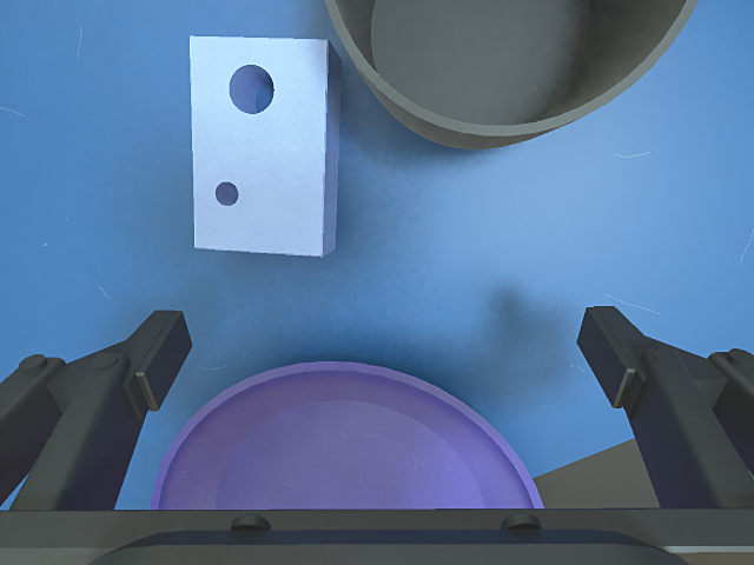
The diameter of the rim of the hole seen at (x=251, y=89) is 0.015 m.
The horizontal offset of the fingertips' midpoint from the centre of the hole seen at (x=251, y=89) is 0.082 m.
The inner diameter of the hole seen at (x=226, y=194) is 0.008 m.
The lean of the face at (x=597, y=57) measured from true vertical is 5 degrees.
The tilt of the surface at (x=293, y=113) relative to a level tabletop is 0 degrees.
